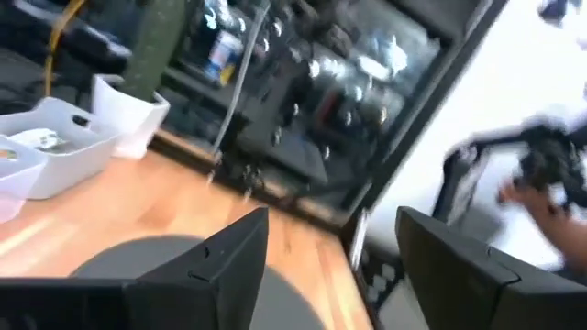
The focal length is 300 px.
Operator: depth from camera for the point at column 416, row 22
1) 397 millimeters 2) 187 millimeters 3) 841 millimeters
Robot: 3) 841 millimeters
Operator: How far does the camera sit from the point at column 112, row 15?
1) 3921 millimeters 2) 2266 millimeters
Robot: 2) 2266 millimeters
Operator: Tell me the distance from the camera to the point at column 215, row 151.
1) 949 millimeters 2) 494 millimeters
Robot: 1) 949 millimeters
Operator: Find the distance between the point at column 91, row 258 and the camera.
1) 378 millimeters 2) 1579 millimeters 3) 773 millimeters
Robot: 1) 378 millimeters
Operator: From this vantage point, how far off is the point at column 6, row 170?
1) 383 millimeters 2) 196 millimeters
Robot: 1) 383 millimeters
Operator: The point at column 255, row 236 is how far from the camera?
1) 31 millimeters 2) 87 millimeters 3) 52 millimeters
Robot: 2) 87 millimeters
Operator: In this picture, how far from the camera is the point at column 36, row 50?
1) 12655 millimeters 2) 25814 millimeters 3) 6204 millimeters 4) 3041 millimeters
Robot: 4) 3041 millimeters
